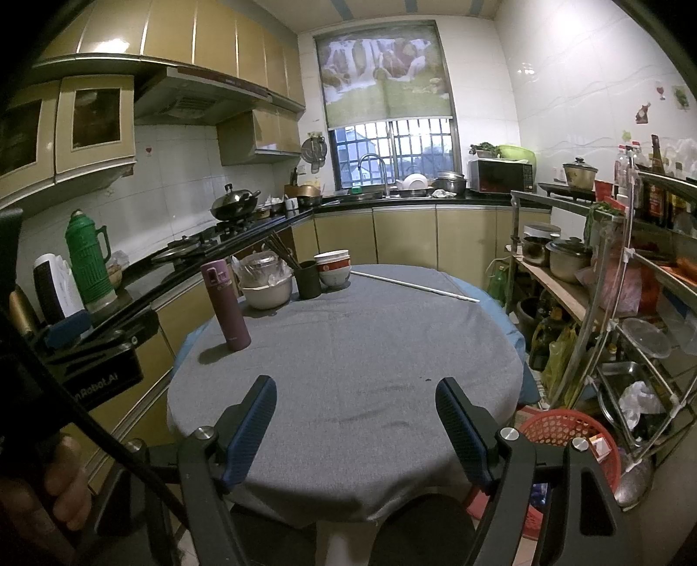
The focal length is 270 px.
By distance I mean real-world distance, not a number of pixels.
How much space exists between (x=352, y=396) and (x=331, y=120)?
2450mm

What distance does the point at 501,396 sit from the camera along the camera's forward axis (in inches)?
15.08

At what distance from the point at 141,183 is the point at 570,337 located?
202.5cm

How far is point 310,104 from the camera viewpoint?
191.4 cm

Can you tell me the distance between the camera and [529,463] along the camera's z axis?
0.204 ft

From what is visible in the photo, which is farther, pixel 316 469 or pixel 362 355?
pixel 362 355

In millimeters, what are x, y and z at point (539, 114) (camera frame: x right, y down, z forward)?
(1342, -1378, 1173)

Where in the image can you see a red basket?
[566, 435]

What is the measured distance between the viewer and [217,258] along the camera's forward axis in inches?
36.90

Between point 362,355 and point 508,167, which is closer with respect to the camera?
point 362,355

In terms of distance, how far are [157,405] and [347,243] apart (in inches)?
61.91

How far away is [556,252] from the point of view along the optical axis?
29.24 inches

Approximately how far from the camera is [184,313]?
2.576 feet

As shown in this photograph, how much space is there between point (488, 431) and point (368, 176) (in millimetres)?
2584

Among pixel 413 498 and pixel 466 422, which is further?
pixel 413 498

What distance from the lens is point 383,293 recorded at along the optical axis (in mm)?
804

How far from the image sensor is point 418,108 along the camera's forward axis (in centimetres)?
181.1

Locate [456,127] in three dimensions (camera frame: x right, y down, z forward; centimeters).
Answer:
(88.3, -151.9, 176.9)
